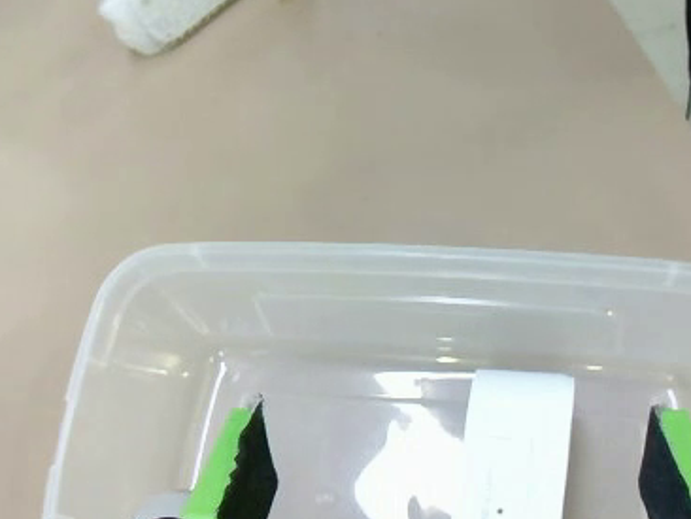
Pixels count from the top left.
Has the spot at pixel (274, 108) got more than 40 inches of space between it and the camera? Nope.
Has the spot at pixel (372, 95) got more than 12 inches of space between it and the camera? Yep.
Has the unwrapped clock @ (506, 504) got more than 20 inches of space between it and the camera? Nope.
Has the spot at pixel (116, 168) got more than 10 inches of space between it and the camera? Yep.
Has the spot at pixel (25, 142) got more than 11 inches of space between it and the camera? Yep.
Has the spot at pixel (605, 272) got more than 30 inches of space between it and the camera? Nope.
